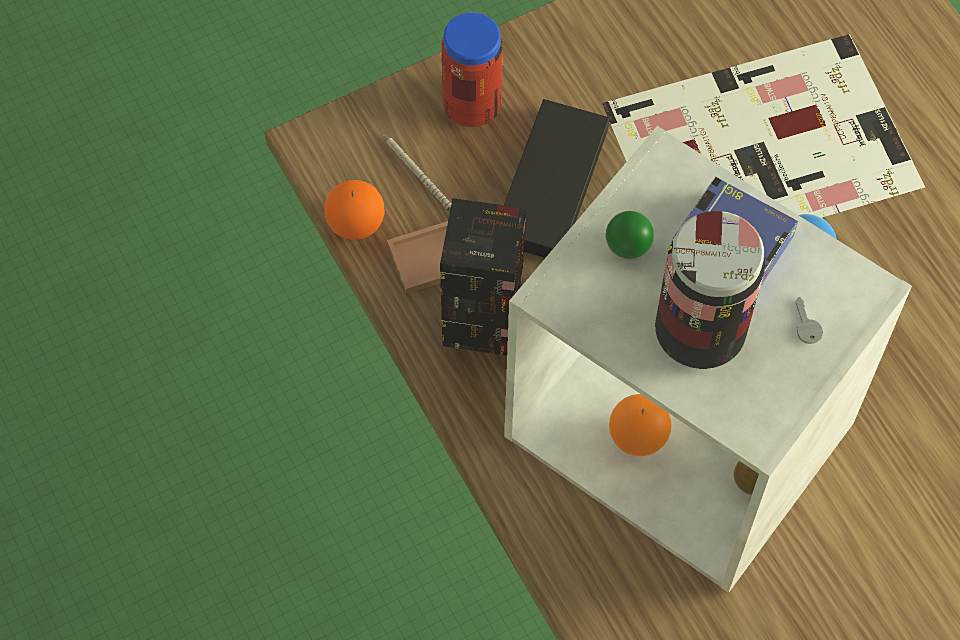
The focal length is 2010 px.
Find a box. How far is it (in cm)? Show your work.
Pixel: (556, 172)
Edge pixels: (518, 167), (585, 190)
Size in pixels = √((585 - 518)² + (190 - 167)²) = 71 px
Physical size ≈ 7.7 cm
Distance = focal length · physical size / size in pixels = 2010 · 7.7 / 71 = 218.0 cm
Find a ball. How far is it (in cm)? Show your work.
Pixel: (629, 234)
Edge pixels: (606, 235), (653, 235)
Size in pixels = 653 - 606 = 47 px
Physical size ≈ 4.1 cm
Distance = focal length · physical size / size in pixels = 2010 · 4.1 / 47 = 175.3 cm
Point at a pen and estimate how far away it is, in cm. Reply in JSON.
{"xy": [418, 172], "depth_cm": 217.6}
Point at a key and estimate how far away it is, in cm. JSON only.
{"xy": [807, 326], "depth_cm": 176.1}
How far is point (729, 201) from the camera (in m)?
1.787
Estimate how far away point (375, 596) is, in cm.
294.4
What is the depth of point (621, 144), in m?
2.202
